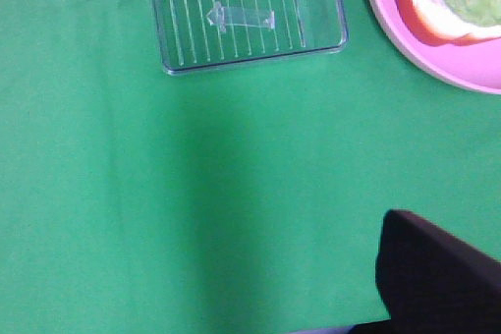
The sideways correction needed to align the end effector with the plate at pixel (x=472, y=68) is nine inches to the right.
Counting only the direction the gripper points, the plate at pixel (x=472, y=68) is ahead of the jaw tips by eleven inches.
